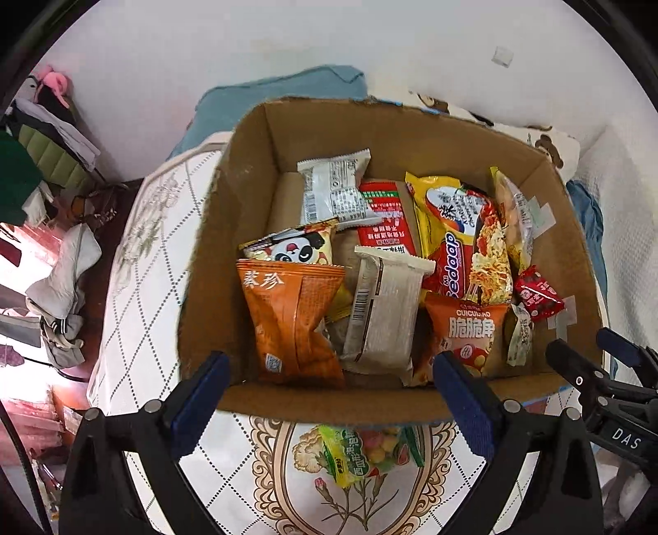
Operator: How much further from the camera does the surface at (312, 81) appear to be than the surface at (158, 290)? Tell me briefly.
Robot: Something like 49.0 centimetres.
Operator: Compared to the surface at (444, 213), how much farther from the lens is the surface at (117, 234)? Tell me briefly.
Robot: It's 96.9 centimetres deeper.
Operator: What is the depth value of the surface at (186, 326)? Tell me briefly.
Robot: I'd estimate 12.6 centimetres.
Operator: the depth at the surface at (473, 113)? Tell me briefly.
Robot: Estimated at 75.3 centimetres.
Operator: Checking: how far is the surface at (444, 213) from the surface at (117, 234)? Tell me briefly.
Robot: Best guess: 180.9 centimetres.
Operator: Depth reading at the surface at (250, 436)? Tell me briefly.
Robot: I'd estimate 20.2 centimetres.
